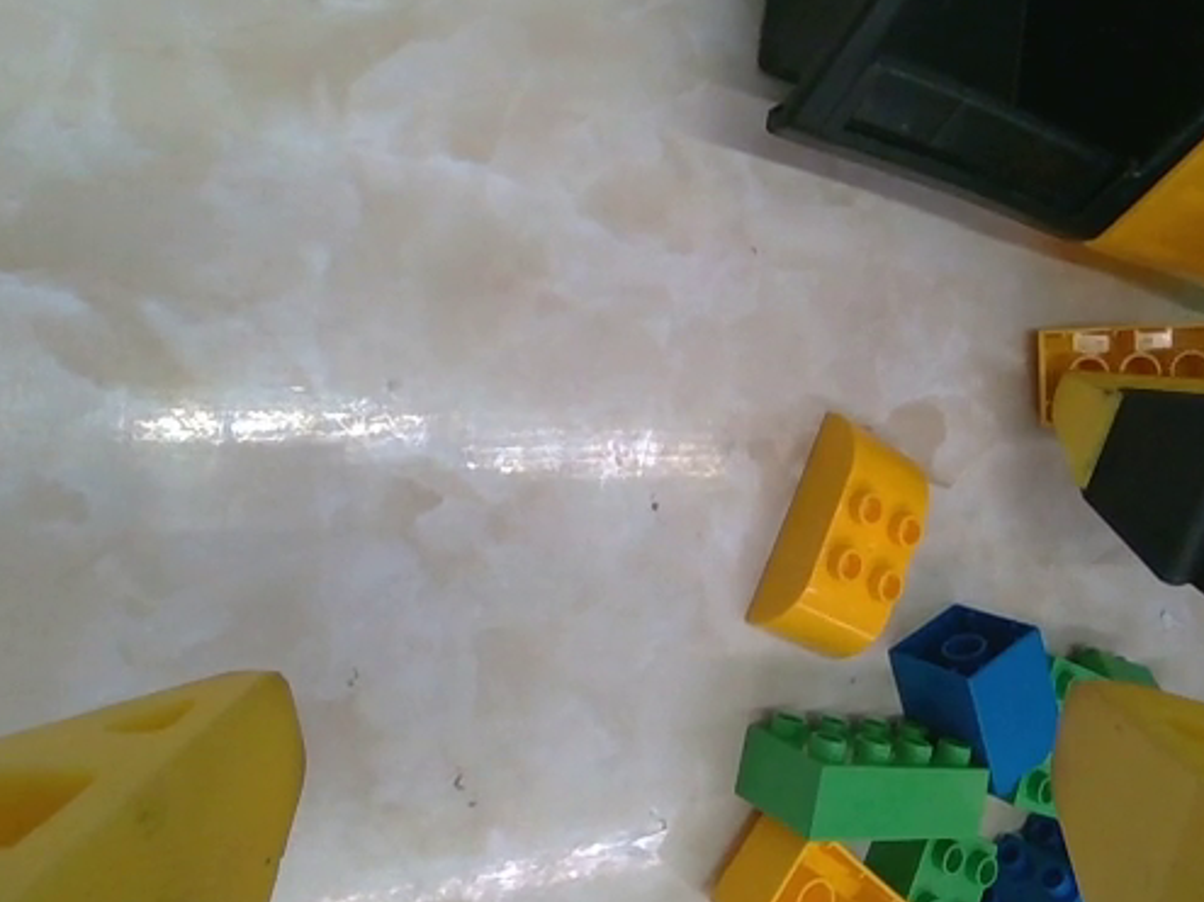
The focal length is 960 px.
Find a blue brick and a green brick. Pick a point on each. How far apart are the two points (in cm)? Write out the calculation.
Blue brick: at (969, 674), depth ≈ 26.5 cm
Green brick: at (828, 776), depth ≈ 23.7 cm
Offset across the image ≈ 4.7 cm
Depth offset = 26.5 - 23.7 = 2.8 cm
Straight-line distance = sqrt(offset across the image^2 + depth offset^2) = sqrt(4.7^2 + 2.8^2) = 5.5 cm
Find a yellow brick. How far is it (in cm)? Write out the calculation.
Pixel: (835, 577)
Edge pixels: (808, 645), (886, 445)
Size in the image = sqrt((886 - 808)^2 + (645 - 445)^2) = 215 px
Real size ≈ 5.8 cm
Depth = focal length * real size / size in the image = 960 * 5.8 / 215 = 25.9 cm
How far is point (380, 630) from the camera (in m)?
0.210
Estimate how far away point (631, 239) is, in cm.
24.1
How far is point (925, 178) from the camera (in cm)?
25.3
